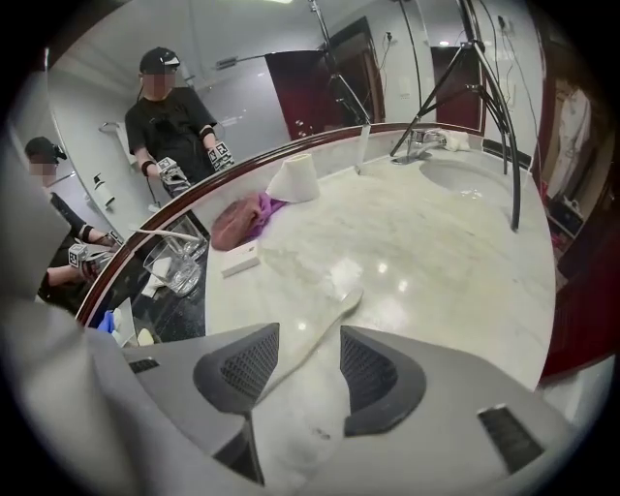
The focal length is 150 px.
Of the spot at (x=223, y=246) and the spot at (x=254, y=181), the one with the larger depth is the spot at (x=254, y=181).
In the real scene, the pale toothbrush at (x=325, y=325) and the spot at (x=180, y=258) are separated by 27.6 cm, point to point.
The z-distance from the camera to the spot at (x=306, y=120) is 131.2 cm.
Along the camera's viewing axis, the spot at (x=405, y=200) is 26.4 cm out.
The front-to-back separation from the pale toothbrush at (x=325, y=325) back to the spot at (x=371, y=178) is 23.1 cm.
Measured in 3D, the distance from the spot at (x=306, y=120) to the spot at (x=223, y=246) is 179.8 cm.
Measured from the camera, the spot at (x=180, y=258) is 21.9 cm away.
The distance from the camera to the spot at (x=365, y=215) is 25.8 cm.
